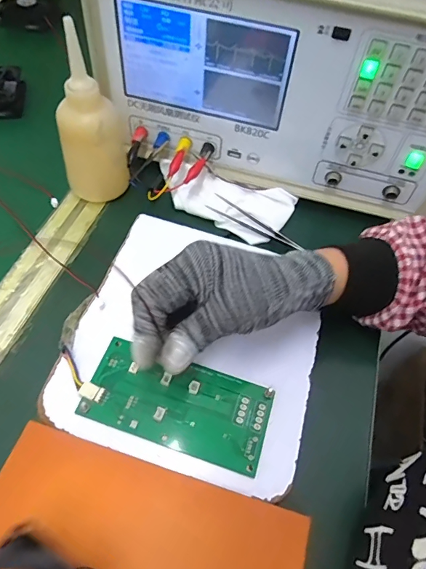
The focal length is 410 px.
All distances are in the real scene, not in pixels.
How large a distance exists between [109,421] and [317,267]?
18.6cm

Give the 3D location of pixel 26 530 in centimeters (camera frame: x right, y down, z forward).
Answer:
(-8.8, 11.6, 19.2)

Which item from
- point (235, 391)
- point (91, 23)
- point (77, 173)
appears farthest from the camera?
point (77, 173)

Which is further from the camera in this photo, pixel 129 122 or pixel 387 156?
pixel 129 122

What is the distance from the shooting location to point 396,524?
8.93 inches

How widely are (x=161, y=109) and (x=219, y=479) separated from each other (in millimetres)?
343

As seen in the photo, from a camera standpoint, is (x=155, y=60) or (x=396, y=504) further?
(x=155, y=60)

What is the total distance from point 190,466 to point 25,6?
2.352 feet

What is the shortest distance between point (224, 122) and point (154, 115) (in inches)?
2.95

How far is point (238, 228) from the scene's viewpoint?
0.418 m

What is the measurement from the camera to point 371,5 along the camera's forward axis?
0.951 ft

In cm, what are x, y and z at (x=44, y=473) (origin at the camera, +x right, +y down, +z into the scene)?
(-11.0, 12.3, 26.6)

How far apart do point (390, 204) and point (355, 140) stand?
0.085 m

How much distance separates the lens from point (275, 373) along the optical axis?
0.325 meters

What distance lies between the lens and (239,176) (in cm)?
44.7

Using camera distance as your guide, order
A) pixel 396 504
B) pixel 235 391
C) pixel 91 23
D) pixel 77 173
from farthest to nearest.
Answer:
1. pixel 77 173
2. pixel 91 23
3. pixel 235 391
4. pixel 396 504

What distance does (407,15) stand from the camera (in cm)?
28.8

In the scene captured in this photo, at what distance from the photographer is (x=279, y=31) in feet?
1.075

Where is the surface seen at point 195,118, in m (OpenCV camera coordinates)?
(-0.018, -0.167, 0.410)

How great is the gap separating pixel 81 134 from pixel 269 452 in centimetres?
32.0

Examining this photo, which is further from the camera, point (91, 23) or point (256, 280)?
point (91, 23)

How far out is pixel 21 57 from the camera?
23.02 inches

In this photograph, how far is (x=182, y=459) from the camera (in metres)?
0.283
